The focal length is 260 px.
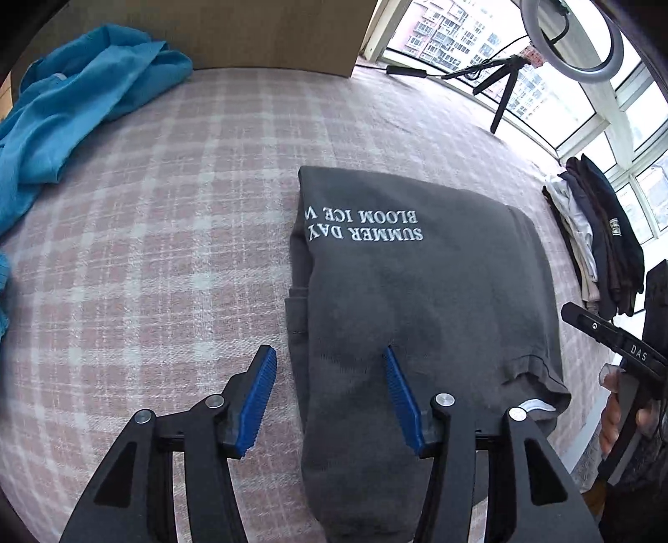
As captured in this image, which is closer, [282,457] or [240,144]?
[282,457]

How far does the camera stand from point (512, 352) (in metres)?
0.161

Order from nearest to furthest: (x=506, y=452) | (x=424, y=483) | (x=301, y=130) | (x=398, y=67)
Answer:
(x=506, y=452) < (x=424, y=483) < (x=301, y=130) < (x=398, y=67)

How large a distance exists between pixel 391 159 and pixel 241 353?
0.773 feet

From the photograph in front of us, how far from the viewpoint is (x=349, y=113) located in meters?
0.266

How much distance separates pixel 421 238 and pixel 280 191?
0.373 ft

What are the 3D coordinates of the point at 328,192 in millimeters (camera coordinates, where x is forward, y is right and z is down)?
(170, -1, -61)

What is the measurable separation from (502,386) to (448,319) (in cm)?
7.5

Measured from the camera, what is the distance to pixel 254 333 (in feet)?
0.496

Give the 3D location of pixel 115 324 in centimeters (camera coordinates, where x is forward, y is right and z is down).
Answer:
(12.4, -14.0, 2.8)

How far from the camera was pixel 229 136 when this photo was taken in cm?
20.2

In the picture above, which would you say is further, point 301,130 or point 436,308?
point 301,130

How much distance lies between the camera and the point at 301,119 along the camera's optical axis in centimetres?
23.7

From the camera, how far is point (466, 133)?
1.174 feet

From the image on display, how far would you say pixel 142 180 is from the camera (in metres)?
0.162

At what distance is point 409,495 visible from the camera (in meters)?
0.103

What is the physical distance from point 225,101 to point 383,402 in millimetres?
319

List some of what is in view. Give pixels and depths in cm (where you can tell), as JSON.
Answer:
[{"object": "blue garment", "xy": [75, 109]}, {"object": "pink checked cover", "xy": [167, 251], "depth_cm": 15.2}]
